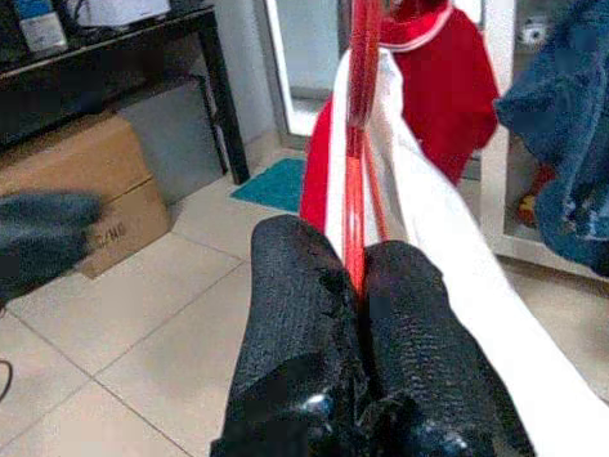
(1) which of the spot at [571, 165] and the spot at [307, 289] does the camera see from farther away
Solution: The spot at [571, 165] sits farther back.
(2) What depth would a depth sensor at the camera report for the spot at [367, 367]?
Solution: Approximately 66 mm.
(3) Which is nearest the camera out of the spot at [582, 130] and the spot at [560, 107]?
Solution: the spot at [582, 130]
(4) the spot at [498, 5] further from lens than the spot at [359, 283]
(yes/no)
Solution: Yes.
